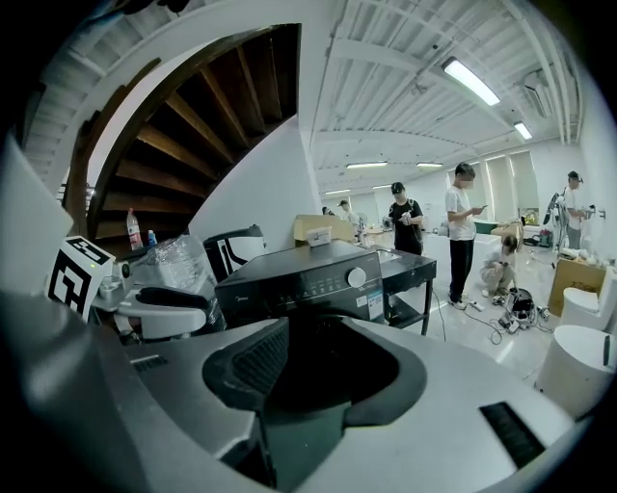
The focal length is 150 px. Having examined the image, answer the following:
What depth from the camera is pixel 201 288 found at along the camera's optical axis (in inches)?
26.48

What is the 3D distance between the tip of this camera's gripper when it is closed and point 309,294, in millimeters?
359

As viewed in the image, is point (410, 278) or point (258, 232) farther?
point (258, 232)

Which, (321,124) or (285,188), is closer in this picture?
(285,188)

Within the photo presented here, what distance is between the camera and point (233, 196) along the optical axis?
162.0 cm

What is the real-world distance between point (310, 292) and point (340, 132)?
2.99 meters

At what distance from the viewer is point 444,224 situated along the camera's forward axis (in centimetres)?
247.8

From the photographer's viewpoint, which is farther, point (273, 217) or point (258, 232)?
point (273, 217)

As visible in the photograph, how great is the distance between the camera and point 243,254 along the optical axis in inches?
50.63

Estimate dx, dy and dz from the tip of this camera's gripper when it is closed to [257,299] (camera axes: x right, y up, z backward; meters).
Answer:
(-0.168, -0.120, -0.340)

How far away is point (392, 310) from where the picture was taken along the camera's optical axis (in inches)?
48.00

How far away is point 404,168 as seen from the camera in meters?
4.34

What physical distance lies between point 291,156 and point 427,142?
3.64 meters

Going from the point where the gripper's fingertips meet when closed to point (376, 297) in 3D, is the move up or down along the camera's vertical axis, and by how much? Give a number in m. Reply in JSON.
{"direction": "down", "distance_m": 0.126}

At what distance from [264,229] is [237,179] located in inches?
28.38

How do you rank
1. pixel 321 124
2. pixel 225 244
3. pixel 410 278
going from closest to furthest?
pixel 410 278, pixel 225 244, pixel 321 124

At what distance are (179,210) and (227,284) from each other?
60.91 inches

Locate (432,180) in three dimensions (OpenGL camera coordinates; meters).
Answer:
(4.490, 2.484, -4.201)

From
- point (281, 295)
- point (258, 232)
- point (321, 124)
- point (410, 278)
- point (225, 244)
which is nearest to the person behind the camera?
point (281, 295)

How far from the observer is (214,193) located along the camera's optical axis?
1.57m

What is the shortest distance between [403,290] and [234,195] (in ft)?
6.51

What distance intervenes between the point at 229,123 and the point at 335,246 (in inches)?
58.21

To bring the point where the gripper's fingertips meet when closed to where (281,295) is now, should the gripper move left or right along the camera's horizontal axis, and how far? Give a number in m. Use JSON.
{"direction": "left", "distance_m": 0.087}

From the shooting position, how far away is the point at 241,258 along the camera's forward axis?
1275 mm

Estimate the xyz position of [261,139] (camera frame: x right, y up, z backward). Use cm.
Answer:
(-61.2, 133.6, -150.1)

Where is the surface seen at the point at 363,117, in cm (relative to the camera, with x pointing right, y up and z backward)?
(88.5, 218.5, -189.3)

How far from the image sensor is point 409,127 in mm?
2122
